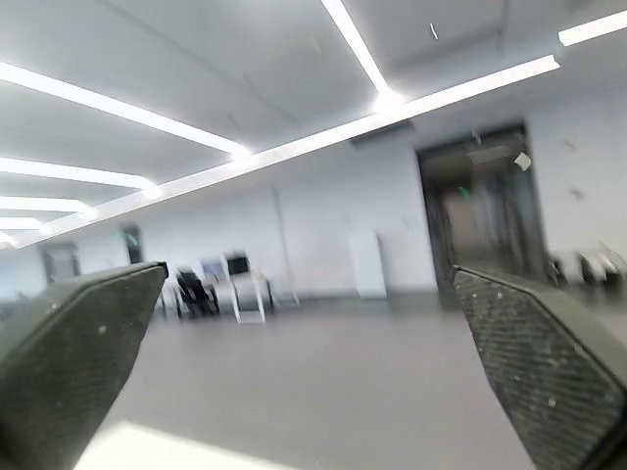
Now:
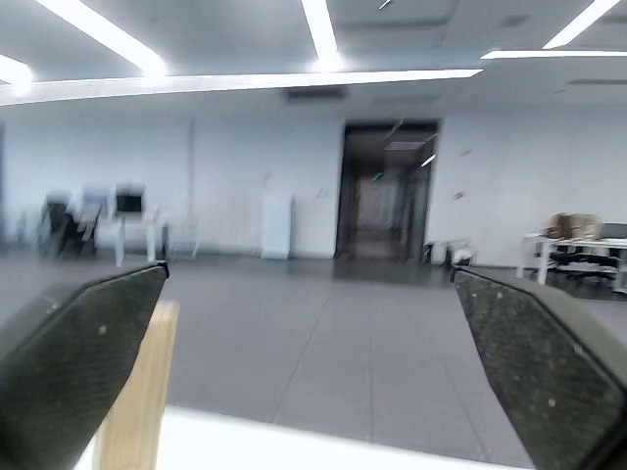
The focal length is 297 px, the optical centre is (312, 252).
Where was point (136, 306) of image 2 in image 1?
on the gripper
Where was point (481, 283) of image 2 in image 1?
on the gripper
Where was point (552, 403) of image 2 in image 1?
on the gripper
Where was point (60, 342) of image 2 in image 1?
on the gripper
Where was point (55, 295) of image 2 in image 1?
on the gripper
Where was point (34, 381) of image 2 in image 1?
on the gripper
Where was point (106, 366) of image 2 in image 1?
on the gripper
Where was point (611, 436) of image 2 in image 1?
on the gripper
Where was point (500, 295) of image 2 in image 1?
on the gripper
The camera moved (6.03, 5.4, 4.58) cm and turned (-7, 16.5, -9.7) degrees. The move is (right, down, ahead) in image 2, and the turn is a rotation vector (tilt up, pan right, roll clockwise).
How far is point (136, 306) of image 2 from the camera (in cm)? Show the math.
Same point in image 1: it moves with the camera, so can't triangulate
Depth: about 8.1 cm
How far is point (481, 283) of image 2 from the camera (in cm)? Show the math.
Same point in image 1: it moves with the camera, so can't triangulate
Depth: about 8.2 cm
